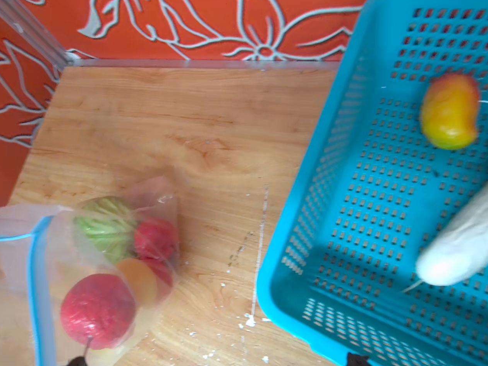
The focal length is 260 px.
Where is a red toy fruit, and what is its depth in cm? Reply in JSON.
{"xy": [157, 238], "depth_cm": 35.0}
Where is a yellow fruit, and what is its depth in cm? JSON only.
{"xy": [449, 112], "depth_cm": 28.3}
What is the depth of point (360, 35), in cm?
27.4
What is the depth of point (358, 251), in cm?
31.7
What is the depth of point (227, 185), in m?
0.402
